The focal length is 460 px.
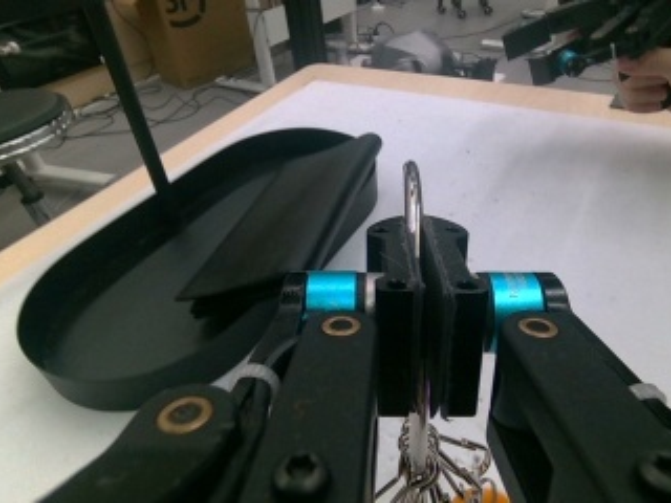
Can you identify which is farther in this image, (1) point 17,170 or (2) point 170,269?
(1) point 17,170

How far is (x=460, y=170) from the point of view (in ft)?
1.353

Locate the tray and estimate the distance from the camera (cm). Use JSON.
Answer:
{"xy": [87, 346], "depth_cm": 29.6}

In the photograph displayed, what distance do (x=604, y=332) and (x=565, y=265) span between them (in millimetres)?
61

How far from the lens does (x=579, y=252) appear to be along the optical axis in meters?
0.313

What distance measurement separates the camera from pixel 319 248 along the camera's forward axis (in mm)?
265

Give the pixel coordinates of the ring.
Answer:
[412,204]

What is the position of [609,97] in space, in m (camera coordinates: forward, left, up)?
(0.541, -0.345, 0.194)

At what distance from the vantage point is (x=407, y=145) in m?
0.458

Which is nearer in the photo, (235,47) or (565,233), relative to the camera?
(565,233)

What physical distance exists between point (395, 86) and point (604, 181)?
0.332 meters

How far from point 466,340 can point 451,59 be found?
6.947ft

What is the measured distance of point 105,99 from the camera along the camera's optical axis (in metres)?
2.459

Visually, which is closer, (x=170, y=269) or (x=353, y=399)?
(x=353, y=399)

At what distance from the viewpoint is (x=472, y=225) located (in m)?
0.349

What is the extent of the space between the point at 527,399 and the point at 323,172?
29.7 cm

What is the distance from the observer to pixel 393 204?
0.383 metres

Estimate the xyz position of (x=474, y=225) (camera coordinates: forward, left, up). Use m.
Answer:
(0.349, -0.110, 0.021)

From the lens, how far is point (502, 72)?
7.277 ft
